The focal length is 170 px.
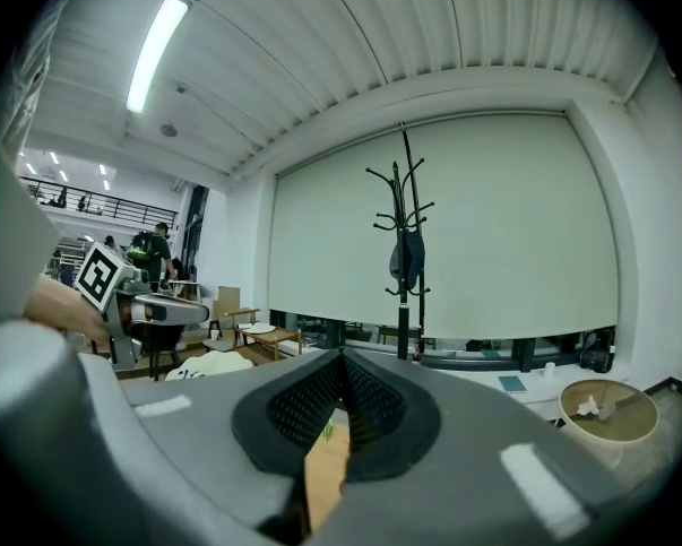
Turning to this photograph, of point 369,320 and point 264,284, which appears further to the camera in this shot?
point 264,284

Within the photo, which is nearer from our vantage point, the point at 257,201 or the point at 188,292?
the point at 257,201

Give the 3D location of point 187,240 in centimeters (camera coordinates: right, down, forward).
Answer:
(-512.8, -102.4, 452.7)

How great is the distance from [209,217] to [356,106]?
10.219ft

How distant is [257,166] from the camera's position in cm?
191.8

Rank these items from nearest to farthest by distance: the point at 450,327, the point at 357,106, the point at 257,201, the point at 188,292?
the point at 450,327 < the point at 357,106 < the point at 257,201 < the point at 188,292

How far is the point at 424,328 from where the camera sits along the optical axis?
1132 millimetres

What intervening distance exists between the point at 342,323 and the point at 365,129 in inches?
75.91

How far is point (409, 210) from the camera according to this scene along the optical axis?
1219 millimetres

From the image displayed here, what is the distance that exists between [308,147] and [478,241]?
1878 millimetres

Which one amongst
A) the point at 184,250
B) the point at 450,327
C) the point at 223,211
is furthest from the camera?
the point at 184,250

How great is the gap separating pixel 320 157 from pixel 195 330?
2.958 meters

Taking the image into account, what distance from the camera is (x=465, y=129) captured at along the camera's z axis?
961 mm

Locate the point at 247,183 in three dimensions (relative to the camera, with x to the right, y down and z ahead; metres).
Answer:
(-1.355, -1.268, 2.103)

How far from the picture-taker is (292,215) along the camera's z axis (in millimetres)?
1852

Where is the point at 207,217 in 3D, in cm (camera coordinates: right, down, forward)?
(-263.8, -106.0, 278.6)

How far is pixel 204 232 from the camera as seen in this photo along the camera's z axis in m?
2.811

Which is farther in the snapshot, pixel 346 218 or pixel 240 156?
pixel 240 156

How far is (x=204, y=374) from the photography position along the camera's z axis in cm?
93.1

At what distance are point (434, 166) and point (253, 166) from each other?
2153mm

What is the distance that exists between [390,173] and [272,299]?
181.7 centimetres

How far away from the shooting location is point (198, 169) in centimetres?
189.1

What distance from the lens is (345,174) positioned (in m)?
1.528
